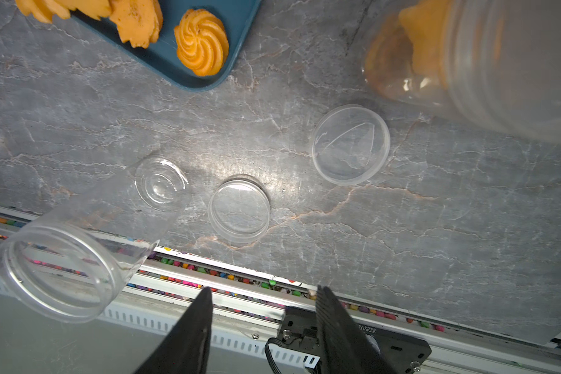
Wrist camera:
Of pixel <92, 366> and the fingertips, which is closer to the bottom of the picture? pixel <92, 366>
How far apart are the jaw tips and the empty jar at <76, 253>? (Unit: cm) about 10.8cm
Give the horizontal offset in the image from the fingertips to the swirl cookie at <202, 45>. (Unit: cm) 4.7cm left
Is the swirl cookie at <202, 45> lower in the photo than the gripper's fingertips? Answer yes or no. no
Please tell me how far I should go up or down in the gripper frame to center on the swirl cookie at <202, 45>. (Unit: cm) 10.3cm up
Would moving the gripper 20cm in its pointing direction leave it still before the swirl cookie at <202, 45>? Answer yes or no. no
